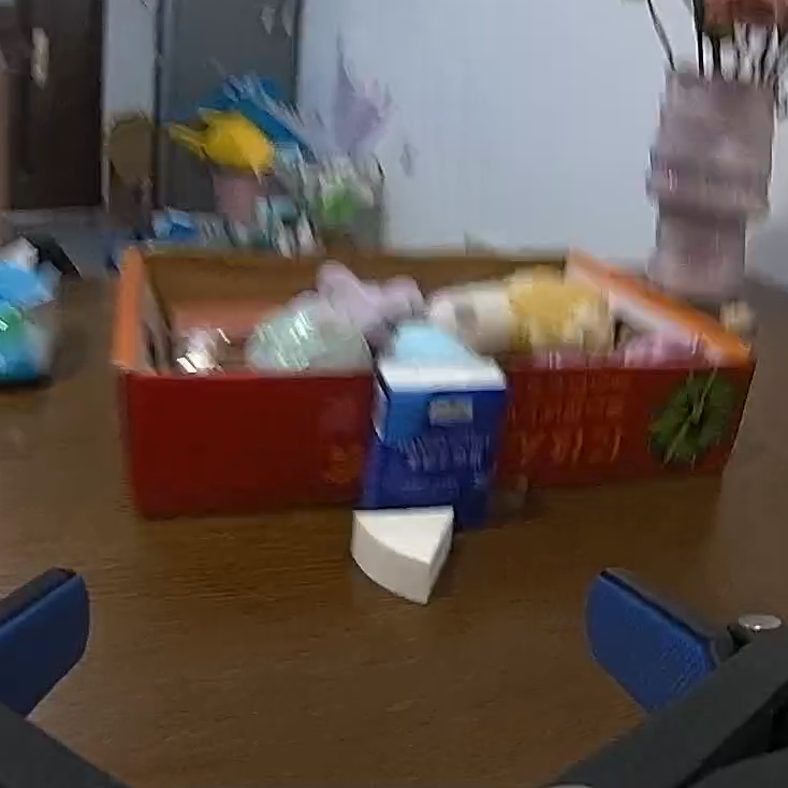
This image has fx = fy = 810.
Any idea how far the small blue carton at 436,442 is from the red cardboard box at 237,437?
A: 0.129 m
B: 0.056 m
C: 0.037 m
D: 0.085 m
D

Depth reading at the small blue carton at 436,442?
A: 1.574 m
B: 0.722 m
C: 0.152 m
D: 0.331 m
D

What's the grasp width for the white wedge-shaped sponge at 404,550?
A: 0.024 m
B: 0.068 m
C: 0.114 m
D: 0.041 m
D

